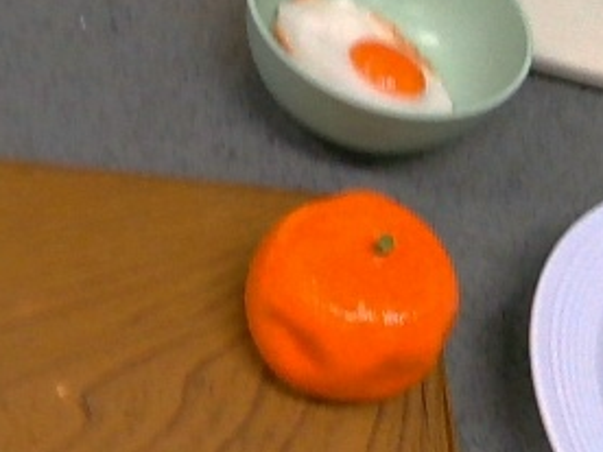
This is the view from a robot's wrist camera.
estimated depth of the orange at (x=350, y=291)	29.8 cm
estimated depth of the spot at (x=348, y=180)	42.1 cm
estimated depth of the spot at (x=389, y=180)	42.8 cm
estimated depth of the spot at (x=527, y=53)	41.3 cm
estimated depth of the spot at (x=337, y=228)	31.3 cm
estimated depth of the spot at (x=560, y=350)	35.4 cm
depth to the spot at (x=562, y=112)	49.1 cm
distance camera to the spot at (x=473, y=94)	43.6 cm
